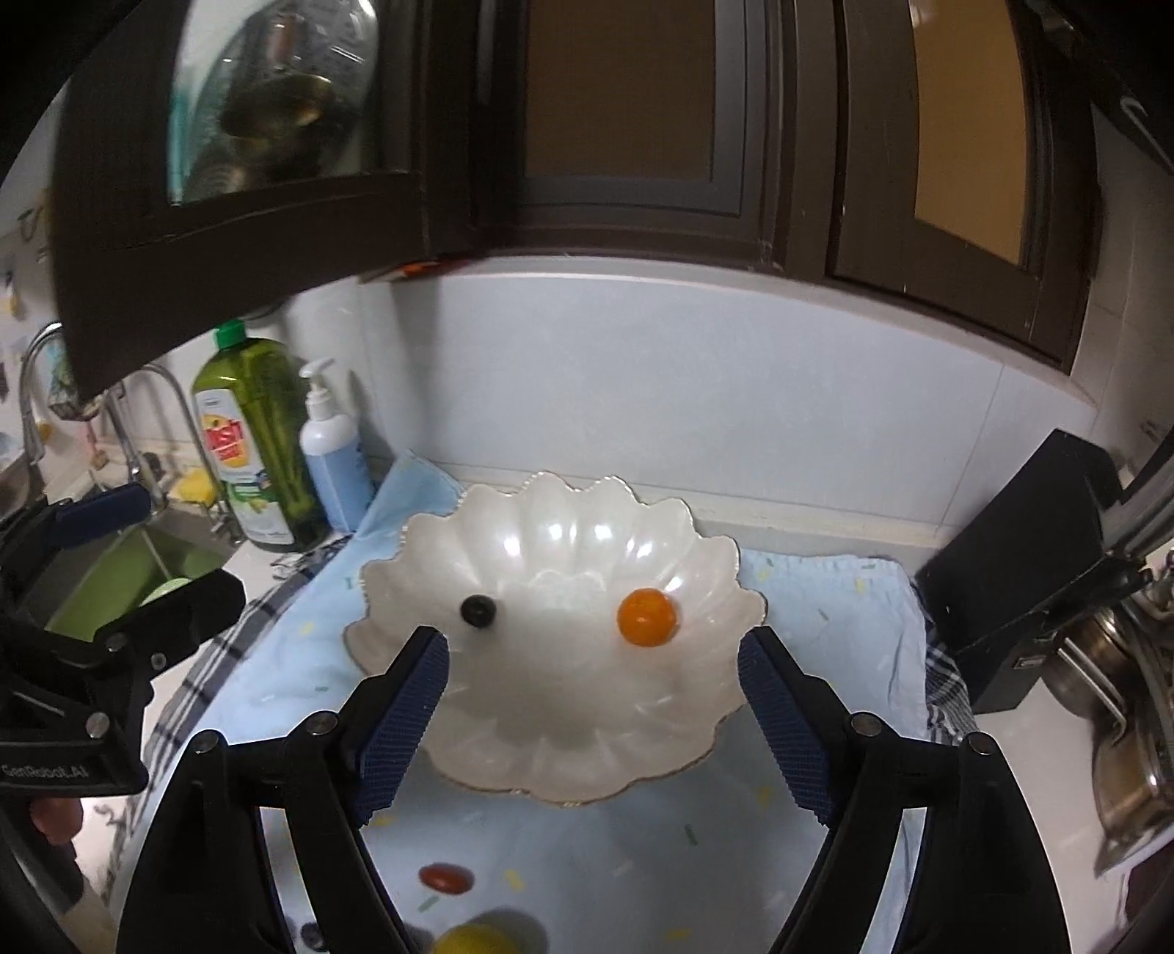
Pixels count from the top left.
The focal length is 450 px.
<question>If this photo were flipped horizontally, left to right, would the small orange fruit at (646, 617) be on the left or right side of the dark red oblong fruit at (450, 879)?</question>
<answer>left</answer>
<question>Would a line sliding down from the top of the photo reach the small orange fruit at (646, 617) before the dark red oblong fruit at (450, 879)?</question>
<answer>yes</answer>
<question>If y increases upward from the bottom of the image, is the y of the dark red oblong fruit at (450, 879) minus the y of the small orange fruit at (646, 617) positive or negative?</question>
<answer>negative</answer>
